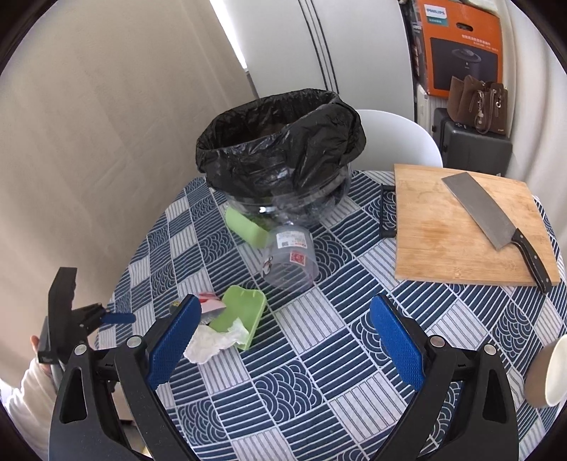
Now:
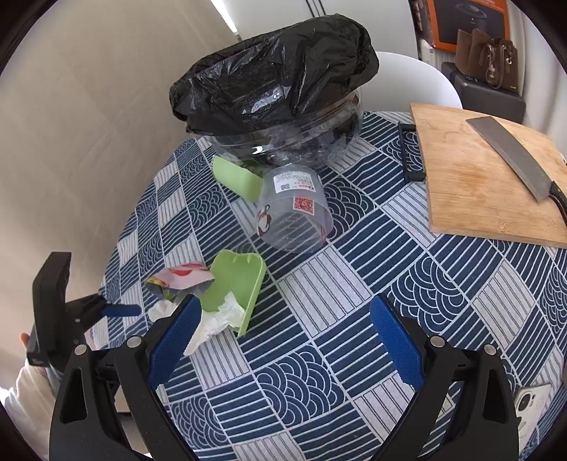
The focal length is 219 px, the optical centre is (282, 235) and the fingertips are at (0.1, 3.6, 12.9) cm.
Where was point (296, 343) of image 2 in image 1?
[286, 358]
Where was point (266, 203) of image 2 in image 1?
[270, 254]
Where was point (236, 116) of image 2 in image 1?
[251, 185]
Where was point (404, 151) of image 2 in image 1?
[383, 210]
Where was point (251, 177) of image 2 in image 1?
[258, 230]
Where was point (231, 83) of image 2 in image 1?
[250, 161]
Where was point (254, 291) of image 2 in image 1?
[257, 318]
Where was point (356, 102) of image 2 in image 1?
[345, 171]
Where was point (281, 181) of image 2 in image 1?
[282, 238]
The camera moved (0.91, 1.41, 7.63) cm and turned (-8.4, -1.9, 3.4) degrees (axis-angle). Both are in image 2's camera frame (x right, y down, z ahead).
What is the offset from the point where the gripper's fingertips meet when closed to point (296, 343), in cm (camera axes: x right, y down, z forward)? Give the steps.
In image 1: (286, 358)
Lens distortion: too large to triangulate
Depth ~ 19.8 cm
Right of the camera ~ 1.4 cm
Down from the camera ~ 10.7 cm
From the fingertips = (right, down, depth) - fingertips = (1.4, 10.7, 19.8) - (0.1, 3.6, 12.9) = (1.3, 7.1, 6.9) cm
Between the fingers? no
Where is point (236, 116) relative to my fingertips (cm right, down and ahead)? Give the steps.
In image 1: (251, 185)
Lens distortion: too large to triangulate
Depth ~ 18.7 cm
Right of the camera ~ -4.5 cm
Down from the camera ~ -11.6 cm
From the fingertips = (right, down, depth) - fingertips = (-4.5, -11.6, 18.7) - (0.1, 3.6, 12.9) = (-4.6, -15.2, 5.8) cm
Between the fingers? no
